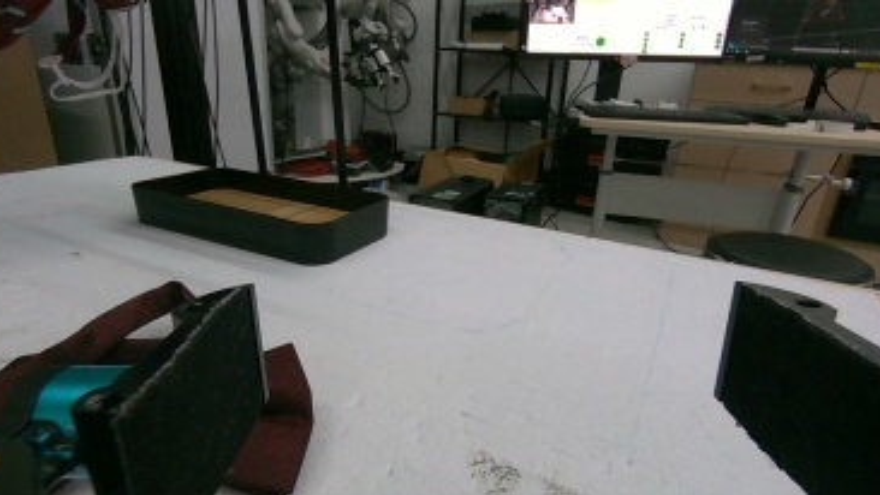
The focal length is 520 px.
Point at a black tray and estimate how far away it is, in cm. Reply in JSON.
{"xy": [306, 243], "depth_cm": 35.1}
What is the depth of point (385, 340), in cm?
26.9
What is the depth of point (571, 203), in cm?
288.9
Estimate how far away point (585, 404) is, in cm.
22.4
